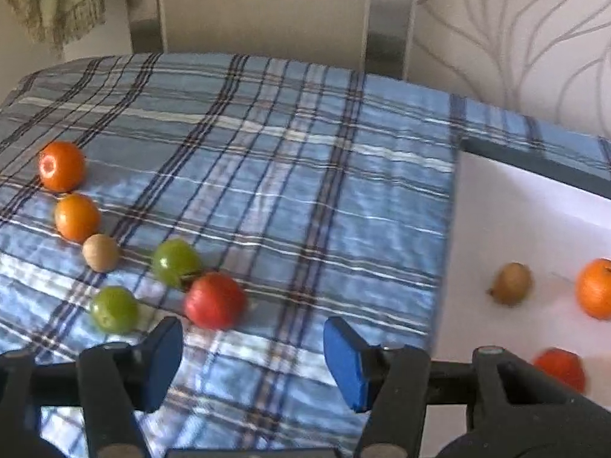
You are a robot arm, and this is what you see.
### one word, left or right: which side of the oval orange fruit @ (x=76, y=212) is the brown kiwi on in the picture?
right

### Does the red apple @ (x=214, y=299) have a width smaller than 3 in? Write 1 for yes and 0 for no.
1

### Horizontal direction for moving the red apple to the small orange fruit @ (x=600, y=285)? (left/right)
right

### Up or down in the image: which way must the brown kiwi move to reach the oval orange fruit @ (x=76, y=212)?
up

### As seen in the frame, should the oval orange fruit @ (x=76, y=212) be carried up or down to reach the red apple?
down

